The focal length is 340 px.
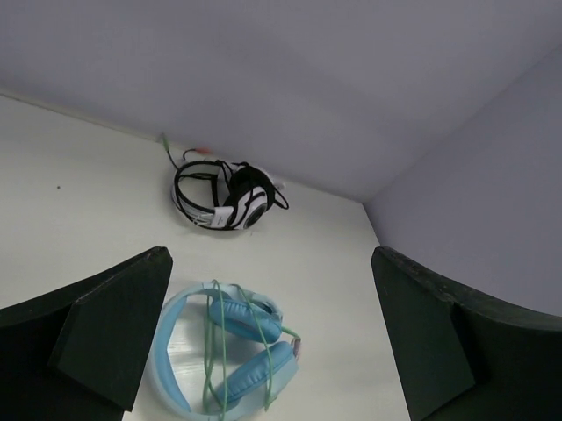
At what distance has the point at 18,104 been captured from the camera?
0.554m

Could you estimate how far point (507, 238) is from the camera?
0.752m

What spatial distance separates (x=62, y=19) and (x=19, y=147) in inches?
7.88

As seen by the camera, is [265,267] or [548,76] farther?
[548,76]

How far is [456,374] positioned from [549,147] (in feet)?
2.777

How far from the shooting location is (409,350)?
0.354 feet

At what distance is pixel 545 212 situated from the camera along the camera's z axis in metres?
0.704

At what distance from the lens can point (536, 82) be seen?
0.761 meters

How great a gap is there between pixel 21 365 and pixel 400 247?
3.208 feet

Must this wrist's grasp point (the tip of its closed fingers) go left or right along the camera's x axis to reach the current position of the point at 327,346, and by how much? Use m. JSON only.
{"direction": "right", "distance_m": 0.090}

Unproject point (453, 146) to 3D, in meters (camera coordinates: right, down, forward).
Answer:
(0.444, -0.181, 0.892)

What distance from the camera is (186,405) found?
41.3cm

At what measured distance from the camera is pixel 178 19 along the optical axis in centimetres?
53.4

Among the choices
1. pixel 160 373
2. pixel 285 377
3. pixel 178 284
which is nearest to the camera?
pixel 160 373

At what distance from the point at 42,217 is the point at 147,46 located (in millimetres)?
313

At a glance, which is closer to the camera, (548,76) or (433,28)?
(433,28)

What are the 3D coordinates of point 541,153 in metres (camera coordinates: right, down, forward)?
(0.553, -0.134, 0.729)

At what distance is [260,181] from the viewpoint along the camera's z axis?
668mm

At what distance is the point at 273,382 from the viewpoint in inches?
17.43

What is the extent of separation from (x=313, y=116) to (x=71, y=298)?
0.720m

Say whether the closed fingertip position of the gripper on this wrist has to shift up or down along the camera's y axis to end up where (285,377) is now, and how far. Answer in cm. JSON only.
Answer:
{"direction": "down", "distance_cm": 19.9}

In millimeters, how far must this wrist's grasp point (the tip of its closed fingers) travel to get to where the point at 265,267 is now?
529

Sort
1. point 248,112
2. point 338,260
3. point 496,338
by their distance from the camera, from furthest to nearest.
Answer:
1. point 338,260
2. point 248,112
3. point 496,338

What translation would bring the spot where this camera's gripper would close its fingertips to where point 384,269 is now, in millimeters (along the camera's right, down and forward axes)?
(45, 5, -15)

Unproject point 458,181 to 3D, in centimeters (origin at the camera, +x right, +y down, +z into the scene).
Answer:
(44.3, -8.7, 86.4)

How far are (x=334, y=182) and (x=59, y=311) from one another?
0.922 m

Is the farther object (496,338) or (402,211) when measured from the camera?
(402,211)
